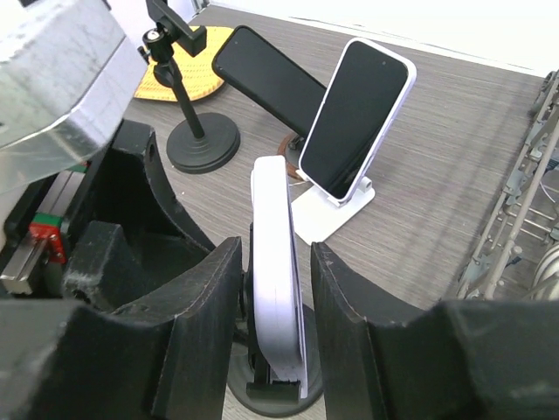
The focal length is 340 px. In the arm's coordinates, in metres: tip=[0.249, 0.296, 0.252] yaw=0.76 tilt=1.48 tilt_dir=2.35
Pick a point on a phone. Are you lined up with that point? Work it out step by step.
Phone: at (276, 262)
Where the gripper would land, going straight down: (274, 250)
Gap right in the picture ≈ 0.007 m
Gap up in the picture ≈ -0.022 m
Picture right, in the arm's axes = (cos(yaw), sin(yaw)) = (cos(0.76), sin(0.76)) = (0.725, 0.689)
Picture up, in the arm's axes = (-sin(yaw), cos(yaw)) = (-0.689, 0.725)
Move = gap right × picture right + gap up × picture up = 0.007 × (0.725, 0.689) + (-0.022) × (-0.689, 0.725) = (0.020, -0.011) m
Target = tip + move = (0.249, 0.296) + (0.020, -0.011) = (0.269, 0.285) m
Distance to move = √(0.020² + (-0.011)²) = 0.023 m
Lined up (within 0.02 m)? 0.023 ≥ 0.02, so no
